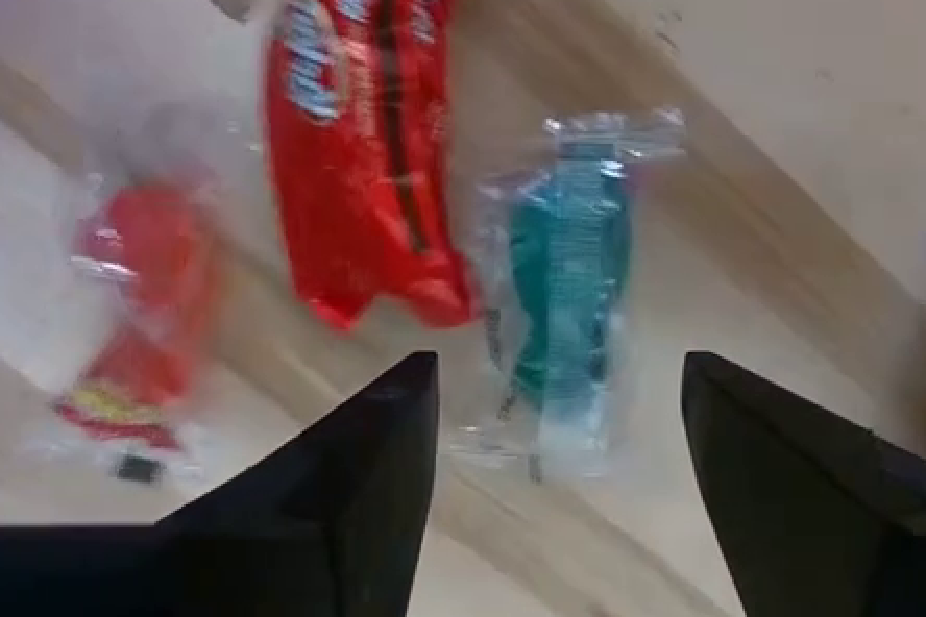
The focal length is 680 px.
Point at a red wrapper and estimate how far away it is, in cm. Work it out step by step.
Pixel: (357, 57)
Opposite edges: (267, 110), (448, 116)
Size in pixels = sqrt((448 - 267)**2 + (116 - 110)**2) = 181 px
Actual size ~ 2.7 cm
Distance from the camera = focal length * actual size / size in pixels = 680 * 2.7 / 181 = 10.1 cm
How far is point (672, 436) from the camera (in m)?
0.13
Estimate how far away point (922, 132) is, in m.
0.11
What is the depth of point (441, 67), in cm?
10.7
